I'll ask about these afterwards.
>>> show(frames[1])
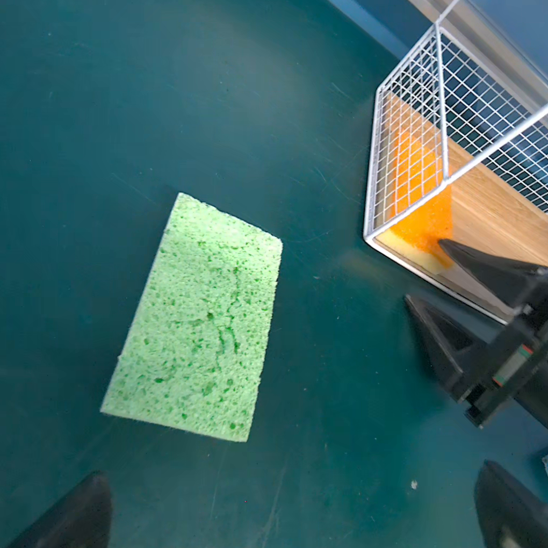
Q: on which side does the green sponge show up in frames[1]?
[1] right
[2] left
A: [2]
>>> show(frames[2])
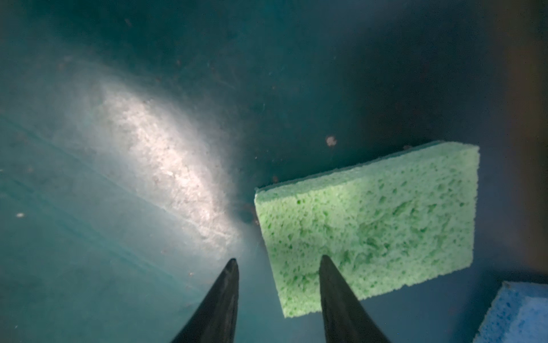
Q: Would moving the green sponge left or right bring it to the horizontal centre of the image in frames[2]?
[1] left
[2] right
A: [1]
